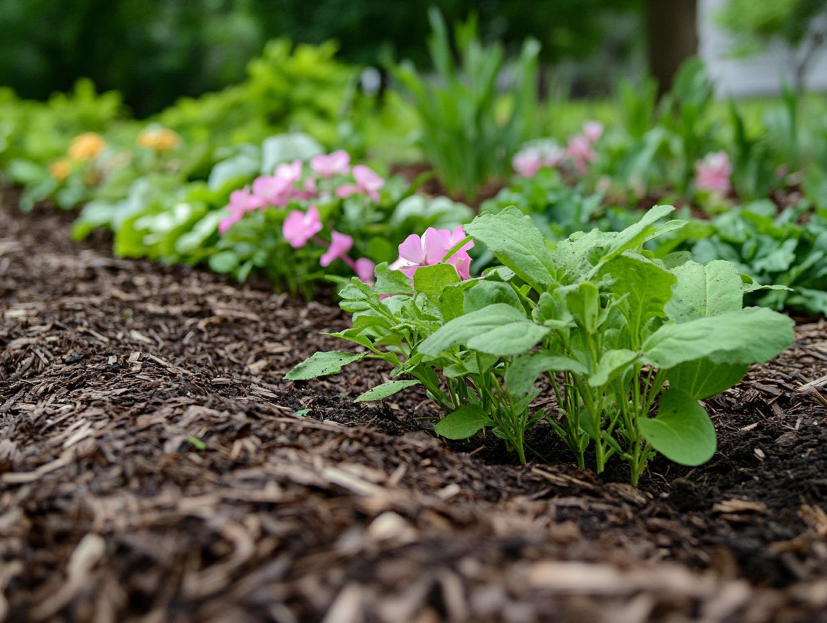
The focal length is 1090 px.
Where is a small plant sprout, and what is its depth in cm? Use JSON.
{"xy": [563, 338], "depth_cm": 63.7}
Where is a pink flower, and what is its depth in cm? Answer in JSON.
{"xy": [433, 252], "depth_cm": 70.3}
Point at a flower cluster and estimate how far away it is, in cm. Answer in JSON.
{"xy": [306, 199], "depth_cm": 103.7}
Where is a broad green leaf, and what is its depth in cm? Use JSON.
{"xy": [721, 338], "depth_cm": 57.2}
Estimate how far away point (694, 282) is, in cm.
66.6
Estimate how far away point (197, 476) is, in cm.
58.0
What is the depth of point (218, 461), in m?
0.60
